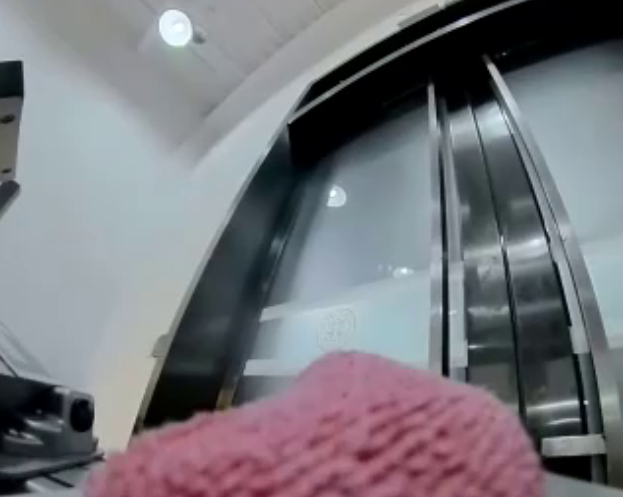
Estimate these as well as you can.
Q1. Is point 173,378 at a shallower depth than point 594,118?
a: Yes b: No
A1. b: No

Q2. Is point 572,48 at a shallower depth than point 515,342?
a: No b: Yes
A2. a: No

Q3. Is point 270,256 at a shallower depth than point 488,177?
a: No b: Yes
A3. a: No

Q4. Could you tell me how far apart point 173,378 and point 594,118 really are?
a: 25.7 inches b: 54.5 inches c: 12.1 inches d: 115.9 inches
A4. b: 54.5 inches

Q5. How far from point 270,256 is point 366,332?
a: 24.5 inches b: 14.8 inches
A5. a: 24.5 inches

